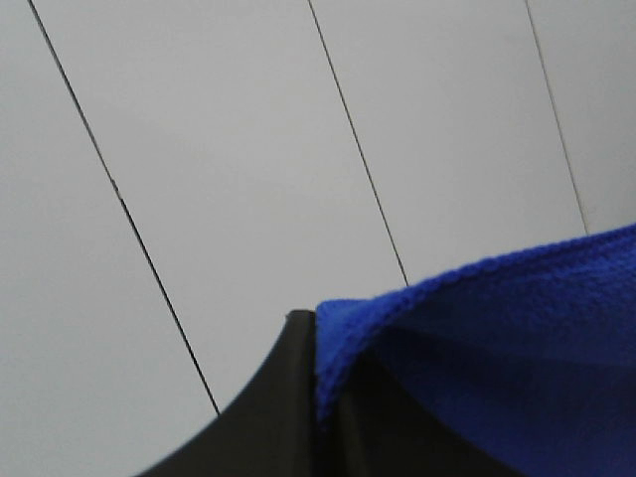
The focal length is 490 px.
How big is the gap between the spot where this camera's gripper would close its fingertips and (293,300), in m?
0.764

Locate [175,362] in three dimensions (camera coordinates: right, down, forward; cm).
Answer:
(-23.4, 24.2, 82.0)

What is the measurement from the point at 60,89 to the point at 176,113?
0.551ft

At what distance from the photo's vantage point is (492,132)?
37.54 inches

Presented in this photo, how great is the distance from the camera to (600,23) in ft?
3.229

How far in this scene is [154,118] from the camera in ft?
2.573

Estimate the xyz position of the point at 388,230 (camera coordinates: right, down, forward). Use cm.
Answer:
(13.5, 2.5, 92.0)

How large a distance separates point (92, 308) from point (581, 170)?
955 millimetres

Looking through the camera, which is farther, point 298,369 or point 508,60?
point 508,60

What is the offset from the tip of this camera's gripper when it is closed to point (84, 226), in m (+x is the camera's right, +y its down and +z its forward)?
(-0.358, -0.017, 0.645)

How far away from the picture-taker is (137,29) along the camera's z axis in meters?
0.768

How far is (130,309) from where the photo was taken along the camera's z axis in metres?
0.793

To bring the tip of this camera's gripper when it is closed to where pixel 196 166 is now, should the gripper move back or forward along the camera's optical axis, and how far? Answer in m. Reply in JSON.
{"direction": "forward", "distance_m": 0.687}

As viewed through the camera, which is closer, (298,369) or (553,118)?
(298,369)

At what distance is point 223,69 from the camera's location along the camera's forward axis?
31.83 inches

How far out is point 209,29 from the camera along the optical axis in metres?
0.798

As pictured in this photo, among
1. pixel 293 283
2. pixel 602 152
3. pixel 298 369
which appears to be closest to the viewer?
pixel 298 369

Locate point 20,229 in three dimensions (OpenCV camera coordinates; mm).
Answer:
(-443, 18, 742)

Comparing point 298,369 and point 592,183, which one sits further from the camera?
point 592,183

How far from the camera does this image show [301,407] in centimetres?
7.6

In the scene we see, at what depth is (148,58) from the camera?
2.544 feet

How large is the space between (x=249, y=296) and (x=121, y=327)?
0.209 metres

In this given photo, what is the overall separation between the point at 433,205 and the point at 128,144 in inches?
21.76

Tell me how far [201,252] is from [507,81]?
0.658 m

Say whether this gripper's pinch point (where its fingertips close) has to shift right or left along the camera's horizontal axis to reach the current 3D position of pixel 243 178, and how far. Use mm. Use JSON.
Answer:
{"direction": "left", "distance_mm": 122}

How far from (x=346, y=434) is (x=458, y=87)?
937mm

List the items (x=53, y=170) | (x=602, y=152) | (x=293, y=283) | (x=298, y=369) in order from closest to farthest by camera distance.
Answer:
(x=298, y=369) < (x=53, y=170) < (x=293, y=283) < (x=602, y=152)
